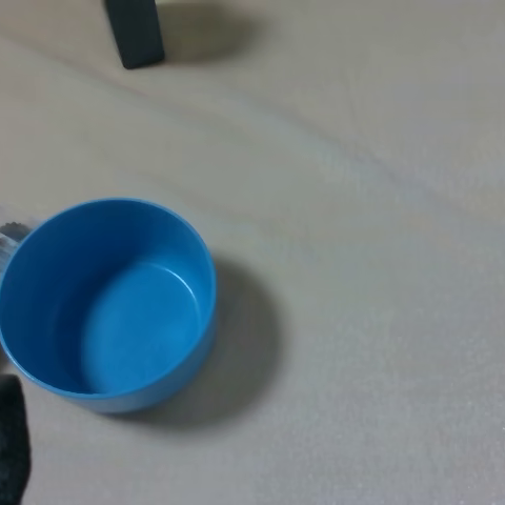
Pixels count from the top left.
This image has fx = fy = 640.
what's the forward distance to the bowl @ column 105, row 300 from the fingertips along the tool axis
25.3 cm
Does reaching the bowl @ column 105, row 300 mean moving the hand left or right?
Left
